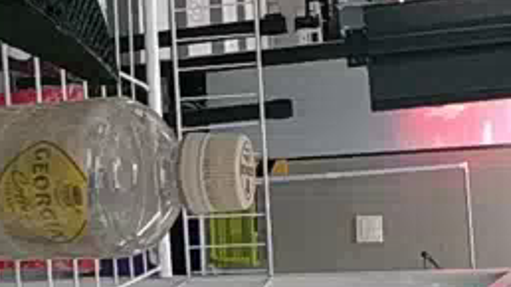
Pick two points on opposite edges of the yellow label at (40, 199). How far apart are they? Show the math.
Actual size: about 3.5 cm
Edge pixels: (40, 141), (40, 240)
Size in pixels = 240 - 141 = 99 px
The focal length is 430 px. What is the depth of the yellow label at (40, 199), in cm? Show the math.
Distance = focal length * actual size / size in pixels = 430 * 3.5 / 99 = 15.2 cm
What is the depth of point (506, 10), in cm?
125.0
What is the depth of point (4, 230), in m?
0.150
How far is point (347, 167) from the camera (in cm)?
206.8
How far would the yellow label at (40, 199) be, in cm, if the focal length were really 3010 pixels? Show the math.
Distance = focal length * actual size / size in pixels = 3010 * 3.5 / 99 = 106.4 cm
